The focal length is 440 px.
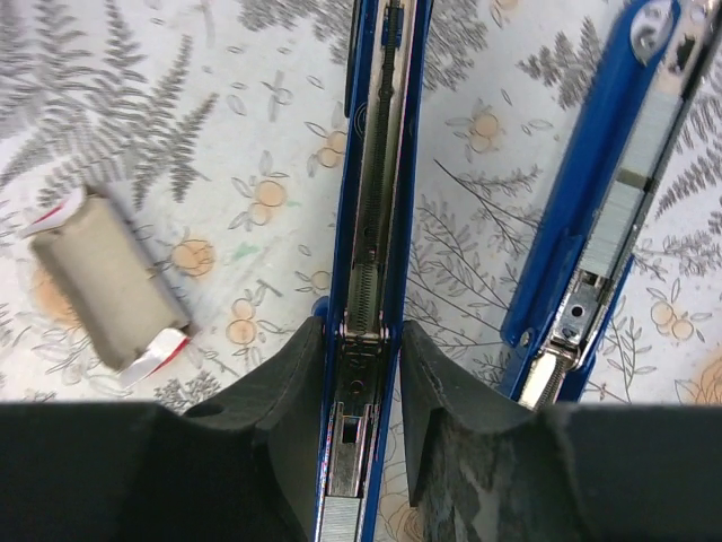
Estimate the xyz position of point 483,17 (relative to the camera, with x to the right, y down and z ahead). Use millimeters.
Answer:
(49, -107, 180)

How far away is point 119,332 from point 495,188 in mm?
176

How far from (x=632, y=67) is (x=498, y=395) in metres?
0.153

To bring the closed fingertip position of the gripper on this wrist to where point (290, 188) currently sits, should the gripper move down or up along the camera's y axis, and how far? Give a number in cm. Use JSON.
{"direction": "up", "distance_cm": 5.6}

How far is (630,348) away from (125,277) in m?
0.218

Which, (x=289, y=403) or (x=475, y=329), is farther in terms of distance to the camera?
(x=475, y=329)

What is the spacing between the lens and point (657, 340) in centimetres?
17.9

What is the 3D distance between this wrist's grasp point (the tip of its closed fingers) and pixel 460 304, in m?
0.054

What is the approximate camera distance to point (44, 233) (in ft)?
0.643

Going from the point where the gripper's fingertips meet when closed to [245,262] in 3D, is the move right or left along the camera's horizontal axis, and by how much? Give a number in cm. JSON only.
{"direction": "left", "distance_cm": 5.1}

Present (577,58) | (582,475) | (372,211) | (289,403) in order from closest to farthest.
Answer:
(582,475) → (289,403) → (372,211) → (577,58)

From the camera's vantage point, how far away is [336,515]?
0.486ft

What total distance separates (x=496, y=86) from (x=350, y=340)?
0.123m

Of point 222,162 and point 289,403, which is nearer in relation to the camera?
point 289,403

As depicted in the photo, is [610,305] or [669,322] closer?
[610,305]

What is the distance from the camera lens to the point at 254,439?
5.3cm

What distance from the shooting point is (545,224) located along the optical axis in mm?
179

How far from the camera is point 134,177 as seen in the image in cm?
19.4

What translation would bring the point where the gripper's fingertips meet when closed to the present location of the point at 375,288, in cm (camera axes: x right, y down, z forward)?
(0.4, -1.5, -1.3)

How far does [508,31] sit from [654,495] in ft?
0.634

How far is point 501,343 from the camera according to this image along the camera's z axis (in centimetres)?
18.4

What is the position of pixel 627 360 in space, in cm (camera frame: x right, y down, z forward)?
(10.8, 3.5, 18.0)

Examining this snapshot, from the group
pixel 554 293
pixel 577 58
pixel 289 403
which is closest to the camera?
pixel 289 403

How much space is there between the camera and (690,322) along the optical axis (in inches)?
7.00

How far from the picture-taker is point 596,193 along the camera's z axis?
0.163m

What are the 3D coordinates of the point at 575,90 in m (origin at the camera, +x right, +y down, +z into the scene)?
(0.086, -0.076, 0.178)

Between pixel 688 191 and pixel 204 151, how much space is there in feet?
0.662
